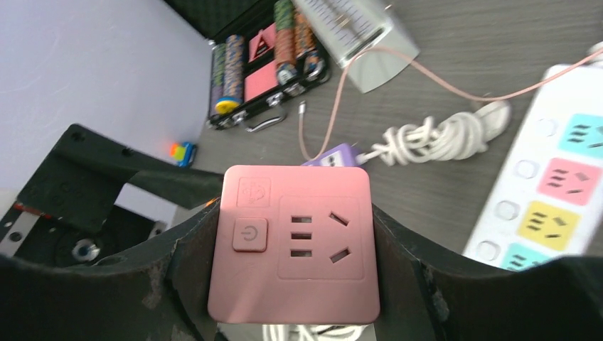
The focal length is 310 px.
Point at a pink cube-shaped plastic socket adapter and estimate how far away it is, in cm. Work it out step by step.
Position in the image: (294, 270)
Edge pixels: (216, 243), (374, 246)
Size in pixels = sqrt((374 - 216)^2 + (246 - 243)^2) = 158 px
Physical size ≈ 5.8 cm
Distance = focal length * physical size / size in pixels = 310 * 5.8 / 158 = 11.4 cm
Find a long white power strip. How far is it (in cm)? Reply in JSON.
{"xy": [539, 220], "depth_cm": 26.8}
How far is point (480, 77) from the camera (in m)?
0.352
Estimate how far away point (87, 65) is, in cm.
59.7
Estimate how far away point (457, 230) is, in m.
0.335
